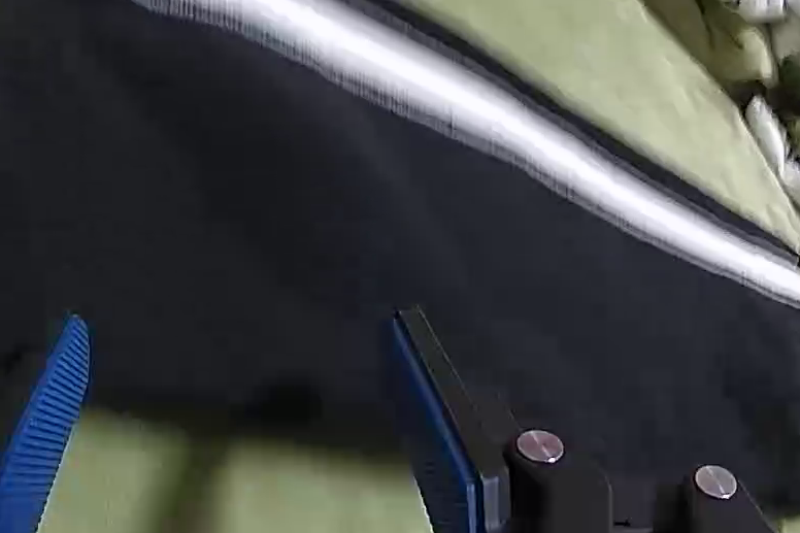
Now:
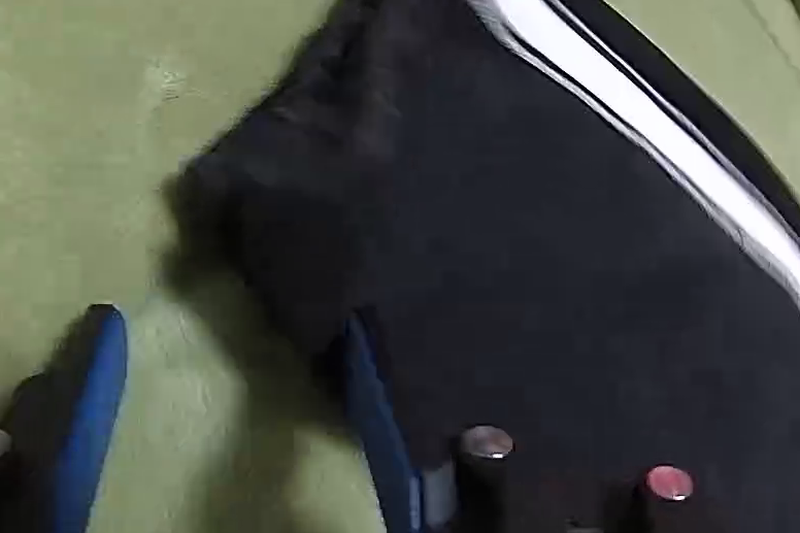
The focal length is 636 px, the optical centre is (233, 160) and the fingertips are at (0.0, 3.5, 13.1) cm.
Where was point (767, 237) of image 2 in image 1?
[487, 119]
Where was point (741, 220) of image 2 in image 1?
[447, 110]
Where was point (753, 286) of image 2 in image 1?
[475, 170]
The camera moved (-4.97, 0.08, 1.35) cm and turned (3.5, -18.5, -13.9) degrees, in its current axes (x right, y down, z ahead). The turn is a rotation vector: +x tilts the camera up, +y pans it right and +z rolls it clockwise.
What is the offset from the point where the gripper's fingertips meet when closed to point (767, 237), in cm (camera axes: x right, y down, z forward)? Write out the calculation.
Same point in image 1: (487, 119)
Lens distortion: too large to triangulate
Depth: about 21.8 cm
Right of the camera: about 25.1 cm
Down from the camera: about 3.6 cm
From the fingertips = (right, down, depth) - fingertips = (25.1, 3.6, 21.8) - (0.0, 3.5, 13.1) = (25.1, 0.1, 8.7) cm
Between the fingers? no
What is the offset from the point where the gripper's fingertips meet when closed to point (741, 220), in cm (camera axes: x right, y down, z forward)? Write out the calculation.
Same point in image 1: (447, 110)
Lens distortion: too large to triangulate
Depth: about 21.5 cm
Right of the camera: about 22.7 cm
Down from the camera: about 2.6 cm
From the fingertips = (right, down, depth) - fingertips = (22.7, 2.6, 21.5) - (0.0, 3.5, 13.1) = (22.7, -0.9, 8.4) cm
Between the fingers? no
